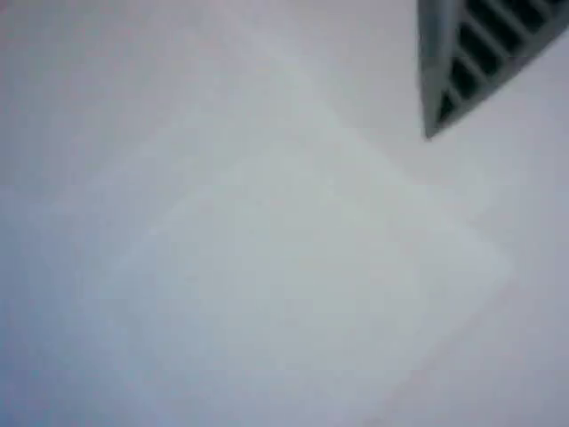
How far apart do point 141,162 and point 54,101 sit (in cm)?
4.1

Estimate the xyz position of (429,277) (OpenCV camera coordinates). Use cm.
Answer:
(7.2, 3.2, 20.0)

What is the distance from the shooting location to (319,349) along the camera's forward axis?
215 mm

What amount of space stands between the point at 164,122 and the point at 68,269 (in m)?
0.088

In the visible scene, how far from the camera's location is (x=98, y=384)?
22.1cm

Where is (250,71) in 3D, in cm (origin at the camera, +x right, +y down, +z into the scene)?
(-1.4, -5.8, 16.3)

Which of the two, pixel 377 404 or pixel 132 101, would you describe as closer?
pixel 132 101

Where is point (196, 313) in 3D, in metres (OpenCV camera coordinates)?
(-0.045, 0.051, 0.206)

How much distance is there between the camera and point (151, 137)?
0.173 meters

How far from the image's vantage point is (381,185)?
0.596 ft

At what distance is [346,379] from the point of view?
223 millimetres

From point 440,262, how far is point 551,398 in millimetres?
118

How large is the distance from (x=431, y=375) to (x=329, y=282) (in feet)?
0.274

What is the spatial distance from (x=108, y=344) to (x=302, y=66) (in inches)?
6.69

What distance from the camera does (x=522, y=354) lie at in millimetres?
218

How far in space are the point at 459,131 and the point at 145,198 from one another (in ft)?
0.464

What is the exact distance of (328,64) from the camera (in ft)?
0.534

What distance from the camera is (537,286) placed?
7.96 inches

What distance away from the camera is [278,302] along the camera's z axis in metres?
0.204
